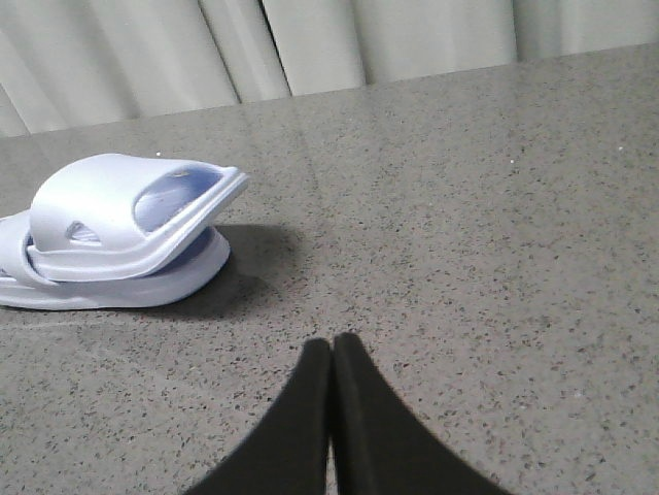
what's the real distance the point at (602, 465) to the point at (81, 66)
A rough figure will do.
approximately 74 centimetres
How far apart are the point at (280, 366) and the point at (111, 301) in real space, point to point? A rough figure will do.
approximately 14 centimetres
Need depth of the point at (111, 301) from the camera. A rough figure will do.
approximately 34 centimetres
